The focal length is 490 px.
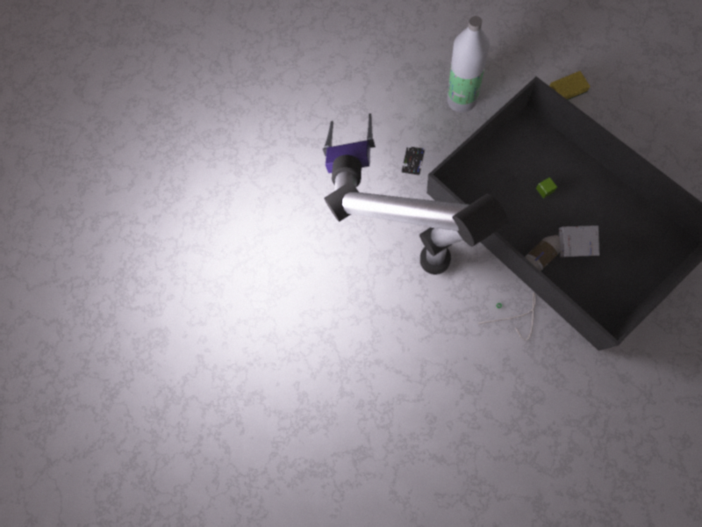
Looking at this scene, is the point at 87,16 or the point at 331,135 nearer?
the point at 331,135

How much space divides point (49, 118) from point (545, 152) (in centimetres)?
155.4

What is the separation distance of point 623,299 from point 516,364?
1.040ft

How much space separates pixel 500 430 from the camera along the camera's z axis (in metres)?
1.196

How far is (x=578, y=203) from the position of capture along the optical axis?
1.321 m

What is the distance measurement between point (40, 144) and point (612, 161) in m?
1.718

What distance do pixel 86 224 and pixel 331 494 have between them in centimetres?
105.4

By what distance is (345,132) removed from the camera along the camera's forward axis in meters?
1.465

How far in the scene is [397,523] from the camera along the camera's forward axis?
45.99 inches

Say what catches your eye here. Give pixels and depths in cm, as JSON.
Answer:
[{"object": "box", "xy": [579, 241], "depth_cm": 122.3}, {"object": "bottle", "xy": [468, 66], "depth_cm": 124.0}, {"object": "cube", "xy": [546, 187], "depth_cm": 130.8}, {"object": "sponge", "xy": [571, 85], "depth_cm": 138.9}]

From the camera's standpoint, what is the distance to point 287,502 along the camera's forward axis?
1.209m

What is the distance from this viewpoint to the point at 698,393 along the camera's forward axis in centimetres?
116.7

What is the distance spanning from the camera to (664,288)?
1160 mm

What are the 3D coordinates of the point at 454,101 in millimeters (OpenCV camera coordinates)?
(294, -462, 1403)

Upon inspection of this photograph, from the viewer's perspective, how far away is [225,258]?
140.1 cm

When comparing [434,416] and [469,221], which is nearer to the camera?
[469,221]

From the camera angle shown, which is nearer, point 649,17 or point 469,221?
point 469,221

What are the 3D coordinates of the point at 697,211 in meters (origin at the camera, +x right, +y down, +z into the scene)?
(0.837, -0.126, 1.188)
